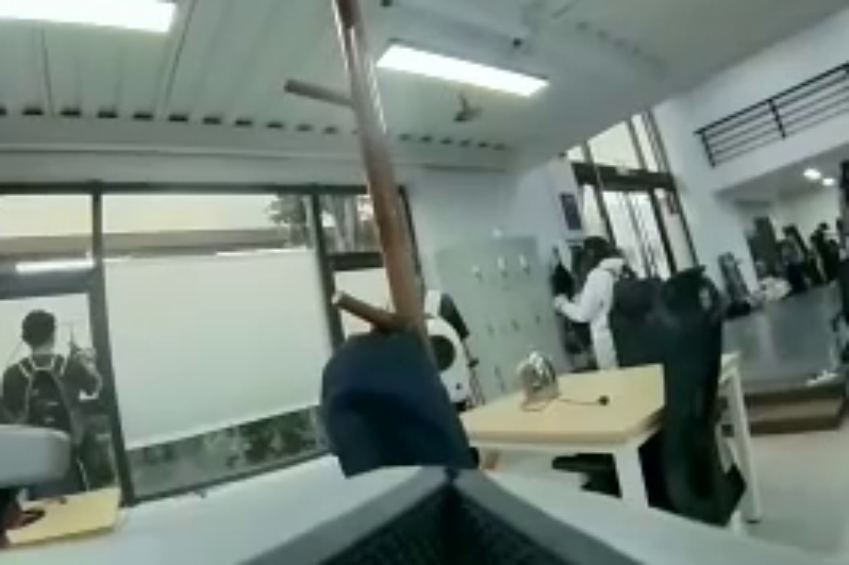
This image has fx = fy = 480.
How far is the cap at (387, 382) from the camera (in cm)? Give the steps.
True size ≈ 10.8 cm
Edge pixels: (322, 385), (440, 381)
Size in the image = √((440 − 322)² + (385 − 381)²) = 118 px
Depth = focal length × true size / size in the image = 480 × 10.8 / 118 = 43.9 cm
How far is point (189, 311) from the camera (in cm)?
311.5
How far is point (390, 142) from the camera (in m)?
4.166
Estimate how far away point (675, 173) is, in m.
5.763
